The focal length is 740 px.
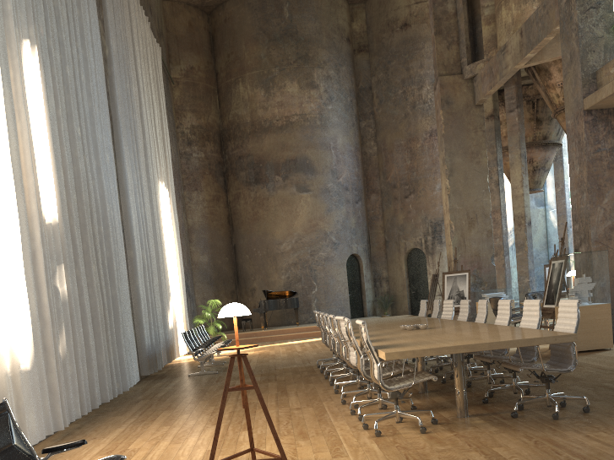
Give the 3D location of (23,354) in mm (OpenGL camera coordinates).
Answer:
(-2760, -1201, -7095)

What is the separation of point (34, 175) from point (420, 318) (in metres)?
6.15

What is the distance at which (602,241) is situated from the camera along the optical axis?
1249 cm

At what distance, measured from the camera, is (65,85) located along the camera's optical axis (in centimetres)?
1034

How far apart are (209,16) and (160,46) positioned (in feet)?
14.6

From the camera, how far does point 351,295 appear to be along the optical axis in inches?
1039

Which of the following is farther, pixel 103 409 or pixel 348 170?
pixel 348 170

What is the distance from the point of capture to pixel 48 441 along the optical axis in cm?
771

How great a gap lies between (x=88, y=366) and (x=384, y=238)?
1934cm

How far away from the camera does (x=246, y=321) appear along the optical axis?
24.0 metres

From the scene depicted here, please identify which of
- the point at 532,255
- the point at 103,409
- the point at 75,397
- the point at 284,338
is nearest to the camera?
the point at 75,397

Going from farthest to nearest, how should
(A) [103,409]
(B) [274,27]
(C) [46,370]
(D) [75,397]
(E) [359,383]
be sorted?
(B) [274,27] → (A) [103,409] → (E) [359,383] → (D) [75,397] → (C) [46,370]

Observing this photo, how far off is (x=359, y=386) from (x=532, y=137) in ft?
46.4

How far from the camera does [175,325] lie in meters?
18.1

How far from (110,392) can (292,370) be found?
355 centimetres

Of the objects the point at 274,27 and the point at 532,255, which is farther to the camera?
the point at 274,27

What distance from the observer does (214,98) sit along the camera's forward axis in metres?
27.7

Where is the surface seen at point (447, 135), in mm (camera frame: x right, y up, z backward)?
(3565, 2350, -19650)

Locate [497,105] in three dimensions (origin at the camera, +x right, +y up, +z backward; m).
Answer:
(5.10, 3.26, -20.91)

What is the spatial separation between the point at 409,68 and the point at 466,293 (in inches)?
457

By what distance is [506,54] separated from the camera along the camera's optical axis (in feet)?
56.4

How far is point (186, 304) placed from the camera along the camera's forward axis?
70.1ft

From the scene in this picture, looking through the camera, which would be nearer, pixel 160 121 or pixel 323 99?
pixel 160 121
